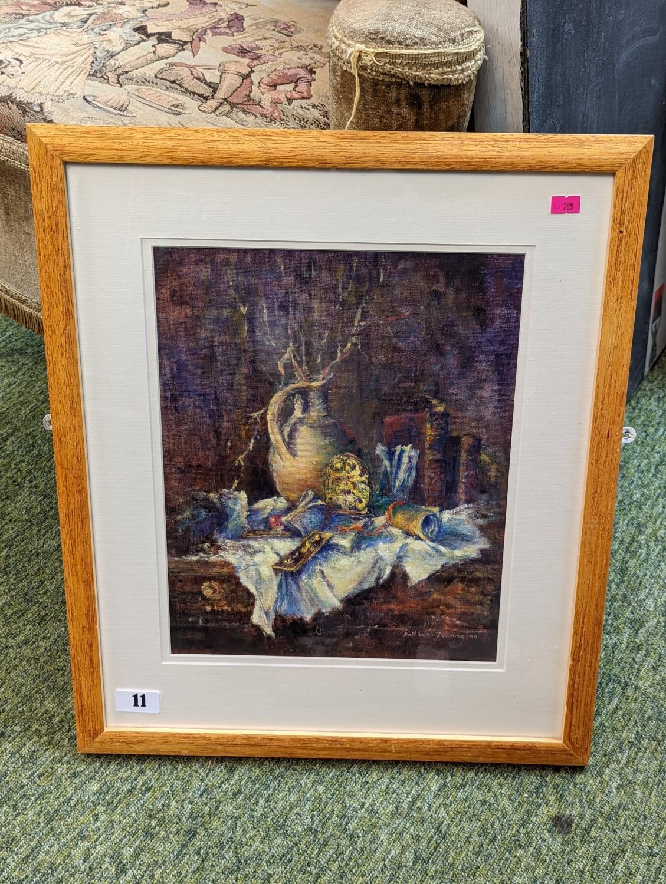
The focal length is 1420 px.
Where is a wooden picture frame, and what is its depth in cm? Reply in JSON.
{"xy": [337, 155], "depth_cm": 121.2}
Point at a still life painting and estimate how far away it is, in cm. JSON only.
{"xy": [337, 447], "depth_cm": 131.2}
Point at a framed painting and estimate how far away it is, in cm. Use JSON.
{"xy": [338, 435], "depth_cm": 130.9}
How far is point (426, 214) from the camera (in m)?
1.232
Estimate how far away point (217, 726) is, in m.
1.410
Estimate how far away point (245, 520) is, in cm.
134.0
